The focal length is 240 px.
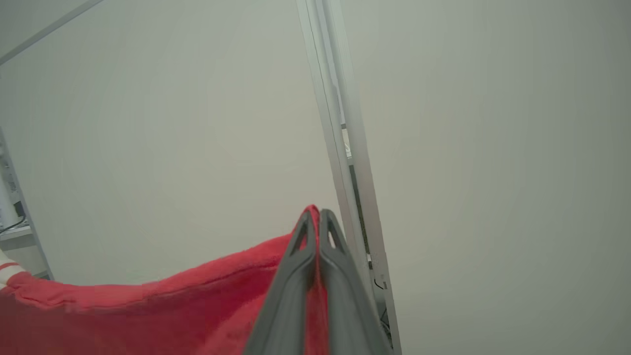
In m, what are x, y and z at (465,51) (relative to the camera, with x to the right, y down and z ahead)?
(0.252, -0.244, 0.399)

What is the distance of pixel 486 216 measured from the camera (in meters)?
0.446

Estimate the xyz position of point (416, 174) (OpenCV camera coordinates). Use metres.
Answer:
(0.191, -0.041, 0.457)

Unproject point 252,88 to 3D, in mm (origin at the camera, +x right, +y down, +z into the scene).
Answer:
(-117, -201, 452)

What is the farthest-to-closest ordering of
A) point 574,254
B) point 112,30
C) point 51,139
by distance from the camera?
point 51,139, point 112,30, point 574,254

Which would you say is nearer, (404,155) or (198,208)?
(404,155)

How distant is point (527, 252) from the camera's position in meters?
0.431

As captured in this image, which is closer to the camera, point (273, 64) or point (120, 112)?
point (273, 64)

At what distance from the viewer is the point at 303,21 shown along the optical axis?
409mm

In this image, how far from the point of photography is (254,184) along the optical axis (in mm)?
492

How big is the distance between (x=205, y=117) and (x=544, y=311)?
2.457ft

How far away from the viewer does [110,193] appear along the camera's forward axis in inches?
22.10

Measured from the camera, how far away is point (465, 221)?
0.459 meters

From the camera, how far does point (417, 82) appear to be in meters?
0.413

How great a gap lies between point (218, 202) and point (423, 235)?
0.431 metres

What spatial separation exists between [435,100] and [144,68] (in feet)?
1.843

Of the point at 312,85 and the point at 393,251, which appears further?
the point at 393,251

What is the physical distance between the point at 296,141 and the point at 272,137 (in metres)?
0.046

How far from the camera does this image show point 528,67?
390 millimetres

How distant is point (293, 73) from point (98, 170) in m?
0.506

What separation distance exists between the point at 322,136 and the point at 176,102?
30.5 cm

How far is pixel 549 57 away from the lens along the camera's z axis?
0.378 m

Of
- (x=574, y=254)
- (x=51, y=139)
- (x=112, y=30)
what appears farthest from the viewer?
(x=51, y=139)
